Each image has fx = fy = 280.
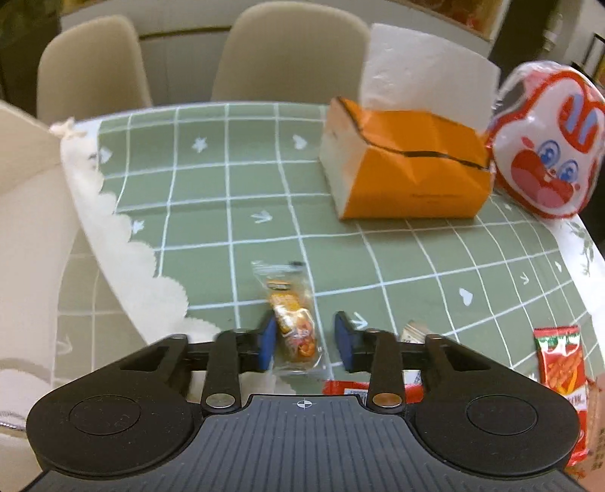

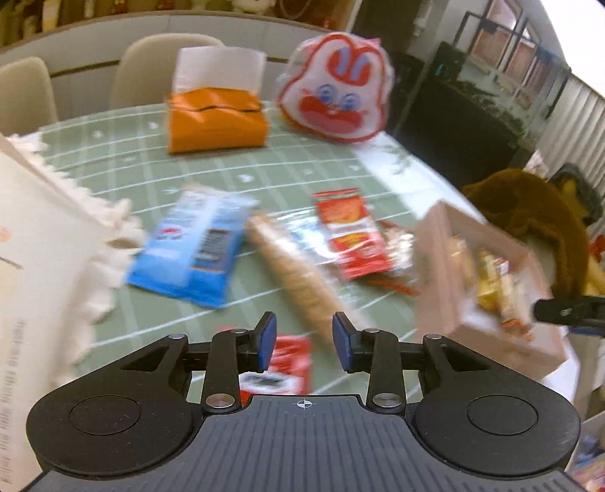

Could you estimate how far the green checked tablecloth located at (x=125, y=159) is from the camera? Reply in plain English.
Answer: 32.3cm, roughly.
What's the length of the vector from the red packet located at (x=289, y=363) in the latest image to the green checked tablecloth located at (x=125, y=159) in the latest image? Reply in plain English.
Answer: Approximately 33.9cm.
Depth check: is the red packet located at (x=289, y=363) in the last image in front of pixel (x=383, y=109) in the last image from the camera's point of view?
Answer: Yes
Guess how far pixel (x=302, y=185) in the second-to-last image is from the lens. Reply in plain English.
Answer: Looks like 23.9cm.
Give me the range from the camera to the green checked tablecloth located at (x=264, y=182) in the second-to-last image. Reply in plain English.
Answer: Roughly 23.7cm.
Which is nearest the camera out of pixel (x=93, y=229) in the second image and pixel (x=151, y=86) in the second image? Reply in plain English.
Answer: Pixel (x=93, y=229) in the second image is the nearer one.
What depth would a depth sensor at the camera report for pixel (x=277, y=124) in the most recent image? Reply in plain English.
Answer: About 49.9cm from the camera.
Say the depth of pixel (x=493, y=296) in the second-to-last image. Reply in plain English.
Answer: The camera is 20.4cm from pixel (x=493, y=296) in the second-to-last image.
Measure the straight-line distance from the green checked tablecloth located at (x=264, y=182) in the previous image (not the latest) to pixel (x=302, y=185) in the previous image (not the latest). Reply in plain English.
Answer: Just about 3.2cm.
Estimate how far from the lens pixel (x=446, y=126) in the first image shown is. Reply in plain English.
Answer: Estimated at 19.1cm.
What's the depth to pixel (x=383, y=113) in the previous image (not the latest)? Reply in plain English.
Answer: It's 18.4cm away.
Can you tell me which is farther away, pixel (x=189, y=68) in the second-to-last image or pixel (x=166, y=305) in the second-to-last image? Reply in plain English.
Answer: Farther: pixel (x=189, y=68) in the second-to-last image
